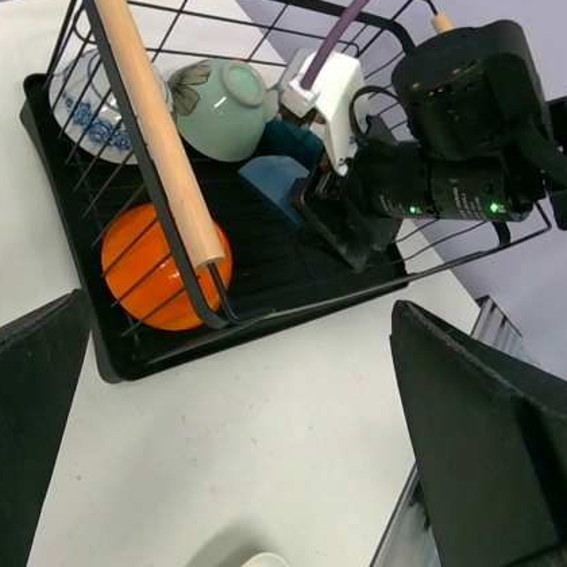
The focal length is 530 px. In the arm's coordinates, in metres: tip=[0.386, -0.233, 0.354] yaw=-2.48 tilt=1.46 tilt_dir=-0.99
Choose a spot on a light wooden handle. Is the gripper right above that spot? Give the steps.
Light wooden handle: pixel (147, 95)
Where the gripper would land: (7, 468)
Gap right in the image ≈ -0.009 m (as if seen from straight overhead; perspective puts the point's pixel right of the landing spot)
Gap up in the image ≈ 0.169 m
Image right, in the arm's axes = (cos(yaw), sin(yaw)) = (cos(-2.48), sin(-2.48)) = (-0.789, -0.614)
Image up, in the arm's axes = (-sin(yaw), cos(yaw)) = (0.614, -0.789)
Move = gap right * image right + gap up * image up = -0.009 * (-0.789, -0.614) + 0.169 * (0.614, -0.789) = (0.111, -0.128) m
Goal = tip + move = (0.386, -0.233) + (0.111, -0.128) = (0.497, -0.361) m
Distance to move = sqrt(0.111^2 + (-0.128)^2) = 0.169 m
Lined up (within 0.02 m)? 0.169 >= 0.02, so no
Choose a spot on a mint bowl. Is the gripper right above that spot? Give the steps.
Mint bowl: pixel (222, 108)
Where the gripper would land: (7, 468)
Gap right in the image ≈ 0.101 m
Gap up in the image ≈ 0.331 m
Image right, in the arm's axes = (cos(yaw), sin(yaw)) = (cos(-2.48), sin(-2.48)) = (-0.789, -0.614)
Image up, in the arm's axes = (-sin(yaw), cos(yaw)) = (0.614, -0.789)
Move = gap right * image right + gap up * image up = 0.101 * (-0.789, -0.614) + 0.331 * (0.614, -0.789) = (0.124, -0.323) m
Goal = tip + move = (0.386, -0.233) + (0.124, -0.323) = (0.510, -0.556) m
Distance to move = sqrt(0.124^2 + (-0.323)^2) = 0.346 m
Lined up (within 0.02 m)? 0.346 >= 0.02, so no
